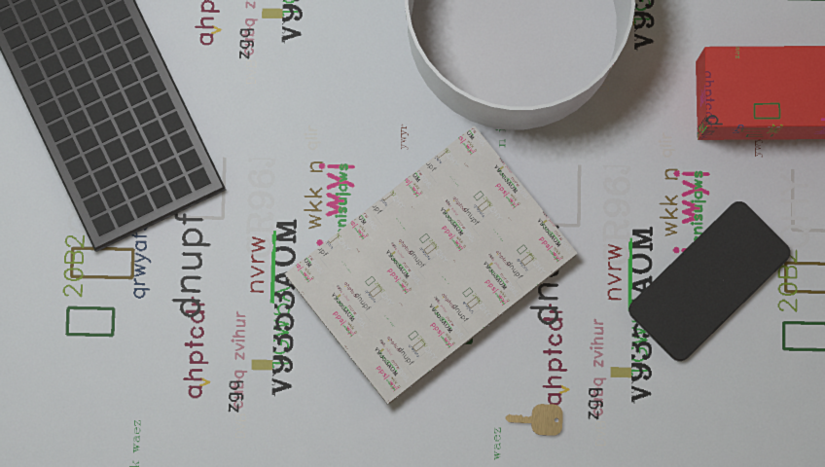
**dist the keyboard located at x=106, y=113 to the key located at x=542, y=419?
a. 0.71 m
b. 0.48 m**
b.

**the camera and the keyboard located at x=106, y=113 less than 4.5 m apart?
a. Yes
b. No**
a.

**Is the key located at x=542, y=419 more distant from the camera than 1.5 m?
a. No
b. Yes**
b.

**depth of the book located at x=431, y=265
a. 2.08 m
b. 3.35 m**
a.

**Give me the range from the camera to the phone located at x=709, y=281.
a. 1.03 m
b. 2.09 m**
b.

**Say the depth of the surface at x=111, y=119.
a. 2.10 m
b. 3.19 m**
a.

